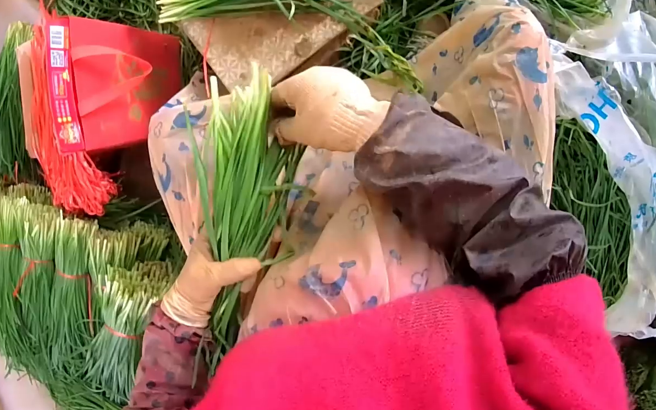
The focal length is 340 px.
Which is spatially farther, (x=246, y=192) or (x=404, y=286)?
(x=246, y=192)

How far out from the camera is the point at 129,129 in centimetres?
61.1

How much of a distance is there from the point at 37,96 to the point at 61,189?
20.2cm

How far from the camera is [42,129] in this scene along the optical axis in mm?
463

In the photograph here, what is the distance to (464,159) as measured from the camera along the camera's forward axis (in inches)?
10.83

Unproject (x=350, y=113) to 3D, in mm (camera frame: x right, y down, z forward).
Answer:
(22, -81, 296)

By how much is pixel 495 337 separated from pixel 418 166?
0.152m

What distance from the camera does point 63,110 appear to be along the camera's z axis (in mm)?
447

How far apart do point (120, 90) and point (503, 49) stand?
69.4 centimetres

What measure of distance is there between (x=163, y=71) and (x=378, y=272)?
72.6 cm

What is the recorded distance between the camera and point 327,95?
30.0 cm

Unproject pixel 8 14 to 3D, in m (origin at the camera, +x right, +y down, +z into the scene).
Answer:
(-0.979, -0.608, 0.567)

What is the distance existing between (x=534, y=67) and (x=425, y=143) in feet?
0.649

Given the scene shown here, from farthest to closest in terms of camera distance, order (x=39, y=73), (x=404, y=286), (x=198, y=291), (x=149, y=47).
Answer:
(x=149, y=47), (x=39, y=73), (x=198, y=291), (x=404, y=286)

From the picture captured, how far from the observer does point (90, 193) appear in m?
0.509

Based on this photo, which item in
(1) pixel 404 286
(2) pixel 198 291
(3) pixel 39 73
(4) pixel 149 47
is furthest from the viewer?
(4) pixel 149 47

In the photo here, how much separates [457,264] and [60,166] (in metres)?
0.644

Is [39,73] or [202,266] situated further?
[39,73]

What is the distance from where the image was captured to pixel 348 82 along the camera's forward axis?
1.030ft

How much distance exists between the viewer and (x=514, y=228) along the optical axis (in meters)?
0.249

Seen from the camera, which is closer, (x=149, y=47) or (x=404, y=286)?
(x=404, y=286)

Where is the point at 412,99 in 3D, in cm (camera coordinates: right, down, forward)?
(8.3, -9.5, 30.1)

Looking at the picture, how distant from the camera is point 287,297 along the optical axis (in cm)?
31.1
